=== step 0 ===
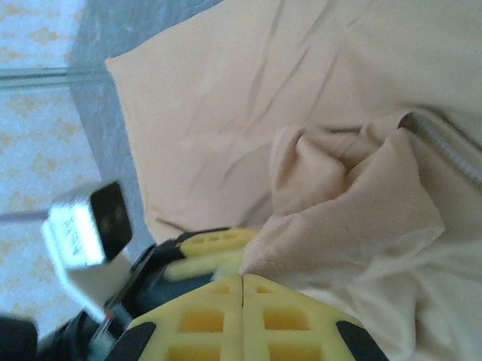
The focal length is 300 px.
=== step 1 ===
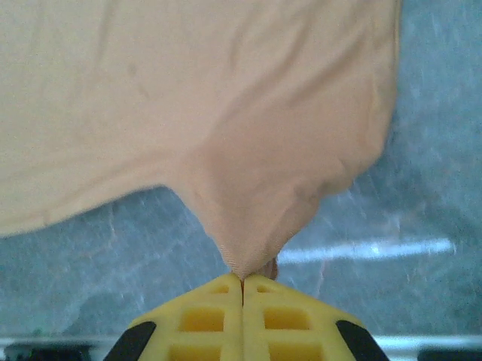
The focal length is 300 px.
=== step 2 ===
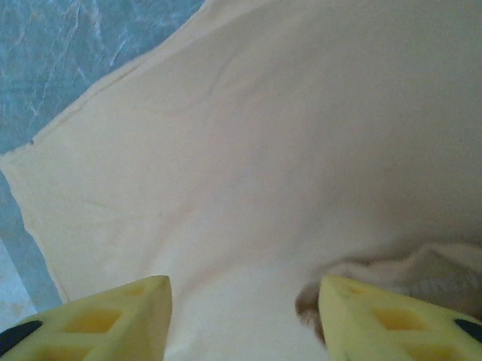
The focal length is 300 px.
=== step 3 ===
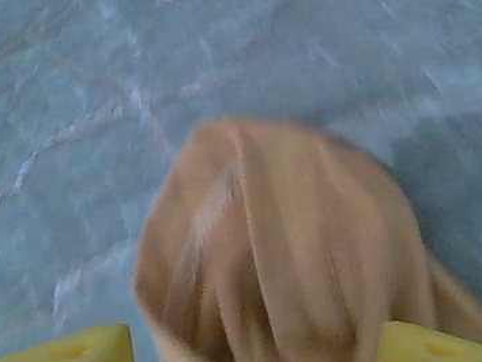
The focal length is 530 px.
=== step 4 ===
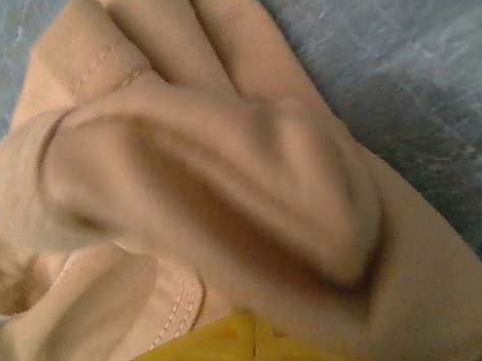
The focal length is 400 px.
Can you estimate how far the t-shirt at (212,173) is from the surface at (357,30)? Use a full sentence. Measured in 3D, the distance from the surface at (357,30) to the t-shirt at (212,173) is 3.6 cm.
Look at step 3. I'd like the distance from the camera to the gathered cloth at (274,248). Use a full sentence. By my estimate, the gathered cloth at (274,248) is 12.4 cm from the camera.
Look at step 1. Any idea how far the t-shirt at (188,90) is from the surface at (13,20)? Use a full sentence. The Euclidean distance from the t-shirt at (188,90) to the surface at (13,20) measures 25.5 cm.
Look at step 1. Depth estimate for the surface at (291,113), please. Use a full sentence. The surface at (291,113) sits 23.3 cm from the camera.
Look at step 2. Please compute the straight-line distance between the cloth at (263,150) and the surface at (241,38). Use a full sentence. Between the cloth at (263,150) and the surface at (241,38), the distance is 4.5 cm.
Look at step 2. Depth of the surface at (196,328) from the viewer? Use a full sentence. By my estimate, the surface at (196,328) is 20.9 cm from the camera.
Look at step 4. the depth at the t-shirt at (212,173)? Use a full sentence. The photo places the t-shirt at (212,173) at a depth of 6.8 cm.
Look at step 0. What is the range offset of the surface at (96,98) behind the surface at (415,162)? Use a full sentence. Taking the surface at (415,162) as the reference, the surface at (96,98) is farther away by 39.2 cm.
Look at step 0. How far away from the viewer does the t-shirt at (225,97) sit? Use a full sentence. The estimated depth of the t-shirt at (225,97) from the camera is 26.1 cm.
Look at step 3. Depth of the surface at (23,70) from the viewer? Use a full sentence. The surface at (23,70) appears at a camera distance of 16.6 cm.
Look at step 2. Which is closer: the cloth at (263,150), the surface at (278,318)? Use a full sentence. Out of the cloth at (263,150) and the surface at (278,318), closest to the camera is the cloth at (263,150).
